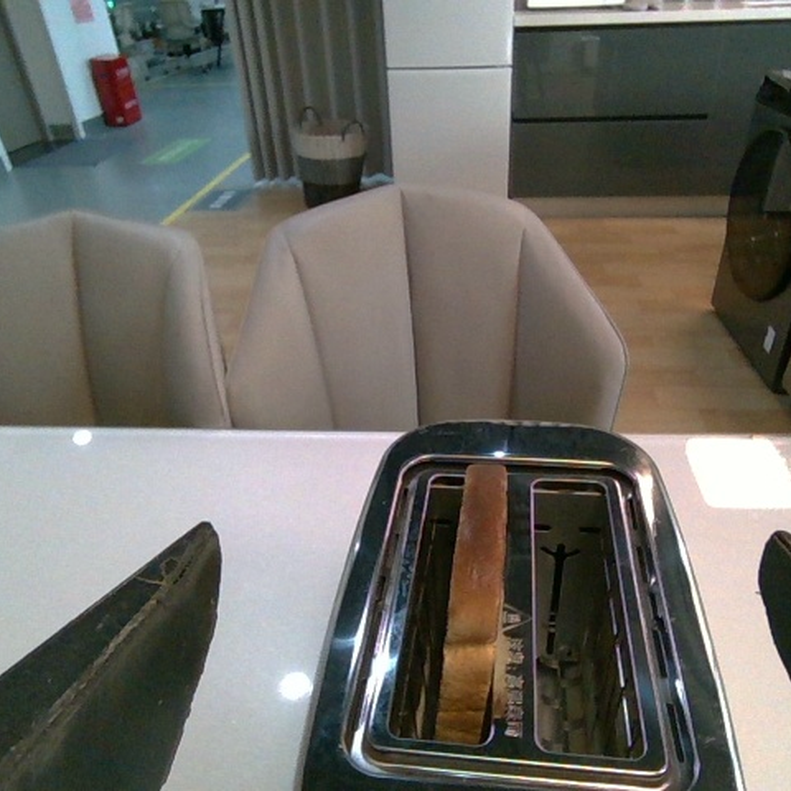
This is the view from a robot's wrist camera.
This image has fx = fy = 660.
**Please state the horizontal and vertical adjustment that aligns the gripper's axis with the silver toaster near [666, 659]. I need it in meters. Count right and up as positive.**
(0.082, -0.145)

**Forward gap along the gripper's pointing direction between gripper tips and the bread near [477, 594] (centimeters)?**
9.9

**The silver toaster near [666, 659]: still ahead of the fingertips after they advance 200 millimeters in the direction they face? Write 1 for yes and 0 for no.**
0

